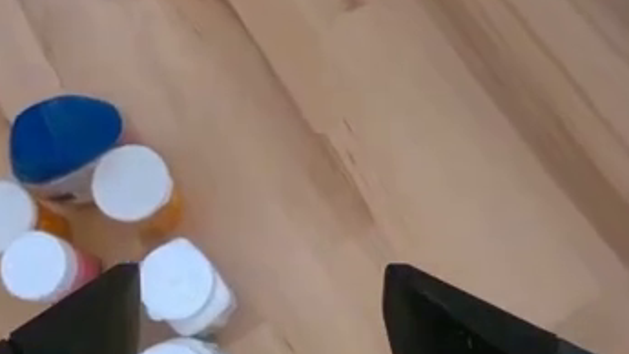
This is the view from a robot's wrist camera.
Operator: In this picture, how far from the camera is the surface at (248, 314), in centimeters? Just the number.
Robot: 37.6
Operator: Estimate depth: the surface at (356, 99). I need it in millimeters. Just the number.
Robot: 421
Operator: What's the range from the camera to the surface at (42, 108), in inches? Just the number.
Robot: 12.4
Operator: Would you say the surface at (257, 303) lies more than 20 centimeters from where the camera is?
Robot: yes
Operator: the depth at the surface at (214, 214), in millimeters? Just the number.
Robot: 393
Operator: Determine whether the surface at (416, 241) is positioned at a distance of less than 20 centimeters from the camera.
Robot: no
